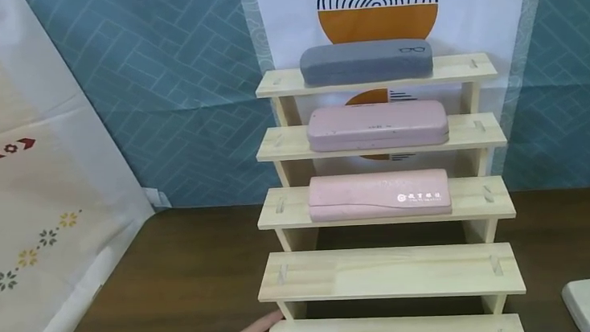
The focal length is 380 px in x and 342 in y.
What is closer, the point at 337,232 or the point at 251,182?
the point at 337,232

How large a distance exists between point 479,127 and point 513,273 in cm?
19.0

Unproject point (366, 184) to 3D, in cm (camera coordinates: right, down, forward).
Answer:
(8.2, 2.4, 43.2)

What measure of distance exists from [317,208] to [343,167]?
0.225 m

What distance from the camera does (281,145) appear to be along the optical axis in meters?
0.484

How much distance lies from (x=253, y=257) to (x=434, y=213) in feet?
1.076

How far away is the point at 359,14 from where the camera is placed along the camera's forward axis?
1.553ft

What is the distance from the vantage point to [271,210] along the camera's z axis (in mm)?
479

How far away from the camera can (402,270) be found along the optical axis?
43.4 cm

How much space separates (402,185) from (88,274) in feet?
1.762

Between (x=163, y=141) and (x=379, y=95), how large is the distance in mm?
348

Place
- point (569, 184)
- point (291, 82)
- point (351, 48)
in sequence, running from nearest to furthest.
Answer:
point (351, 48) → point (291, 82) → point (569, 184)

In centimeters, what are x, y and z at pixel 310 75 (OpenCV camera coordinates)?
(1.8, -11.9, 44.9)

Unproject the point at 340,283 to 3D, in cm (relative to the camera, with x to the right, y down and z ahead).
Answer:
(5.2, 15.1, 44.0)

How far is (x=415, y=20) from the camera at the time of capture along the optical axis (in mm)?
464

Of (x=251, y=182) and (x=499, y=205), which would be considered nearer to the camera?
(x=499, y=205)

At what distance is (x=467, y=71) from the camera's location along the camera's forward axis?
16.96 inches

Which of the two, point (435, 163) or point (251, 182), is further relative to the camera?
point (251, 182)

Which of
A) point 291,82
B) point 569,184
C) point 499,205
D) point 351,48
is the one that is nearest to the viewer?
point 499,205

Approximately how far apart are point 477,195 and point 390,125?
0.138 m

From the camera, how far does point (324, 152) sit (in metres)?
0.455

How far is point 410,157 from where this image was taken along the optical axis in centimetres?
62.1

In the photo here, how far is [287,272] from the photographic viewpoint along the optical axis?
1.540 feet
